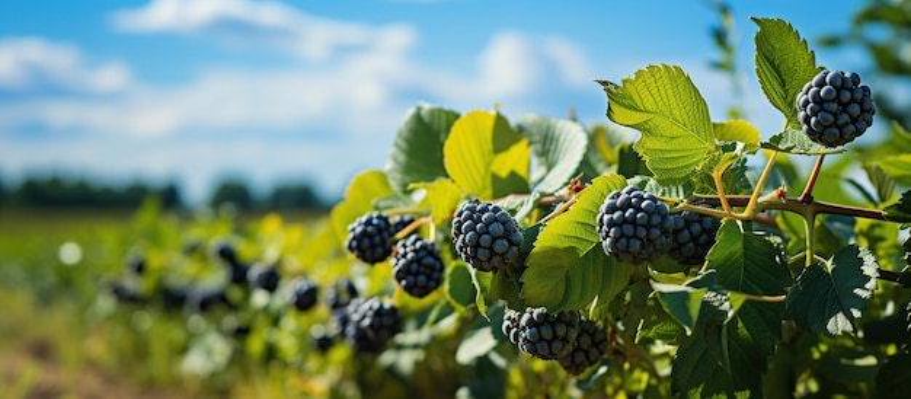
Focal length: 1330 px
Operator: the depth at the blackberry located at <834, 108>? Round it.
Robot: Approximately 37 centimeters
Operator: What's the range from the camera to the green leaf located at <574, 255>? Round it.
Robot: Approximately 40 centimeters
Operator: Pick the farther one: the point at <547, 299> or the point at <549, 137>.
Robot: The point at <549, 137>
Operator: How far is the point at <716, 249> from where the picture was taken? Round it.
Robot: Approximately 39 centimeters
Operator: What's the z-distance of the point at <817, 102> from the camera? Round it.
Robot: Approximately 38 centimeters
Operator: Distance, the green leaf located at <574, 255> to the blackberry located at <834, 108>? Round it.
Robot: Approximately 9 centimeters
